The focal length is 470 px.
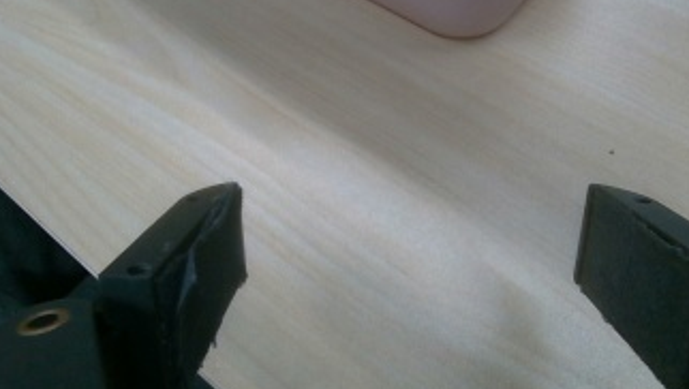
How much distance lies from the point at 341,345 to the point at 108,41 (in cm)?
14.3

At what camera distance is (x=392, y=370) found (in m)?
0.120

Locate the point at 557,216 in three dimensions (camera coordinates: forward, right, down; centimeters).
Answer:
(13.4, 6.3, 0.7)

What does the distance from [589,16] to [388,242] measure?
0.116 m

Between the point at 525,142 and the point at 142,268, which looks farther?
the point at 525,142

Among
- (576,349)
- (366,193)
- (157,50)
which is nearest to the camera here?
(576,349)

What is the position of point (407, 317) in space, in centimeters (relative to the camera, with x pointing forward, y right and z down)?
(12.5, 1.7, 3.3)

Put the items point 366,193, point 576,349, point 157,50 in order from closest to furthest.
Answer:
point 576,349 → point 366,193 → point 157,50

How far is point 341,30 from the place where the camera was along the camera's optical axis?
17.1 centimetres

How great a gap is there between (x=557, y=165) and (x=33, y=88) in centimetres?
18.3

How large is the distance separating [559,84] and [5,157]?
0.617ft

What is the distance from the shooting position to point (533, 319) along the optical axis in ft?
0.402

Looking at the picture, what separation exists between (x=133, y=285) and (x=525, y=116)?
0.420 feet

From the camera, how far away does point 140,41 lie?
0.581 ft

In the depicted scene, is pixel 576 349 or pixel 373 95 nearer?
pixel 576 349

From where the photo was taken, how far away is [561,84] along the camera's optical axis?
0.504ft

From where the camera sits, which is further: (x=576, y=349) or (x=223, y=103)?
(x=223, y=103)

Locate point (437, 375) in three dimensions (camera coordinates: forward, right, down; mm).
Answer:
(119, 24, 46)

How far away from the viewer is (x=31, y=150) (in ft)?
0.523

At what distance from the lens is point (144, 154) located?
0.155 metres

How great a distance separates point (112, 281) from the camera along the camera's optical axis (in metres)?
0.064

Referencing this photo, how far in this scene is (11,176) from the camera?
0.511ft
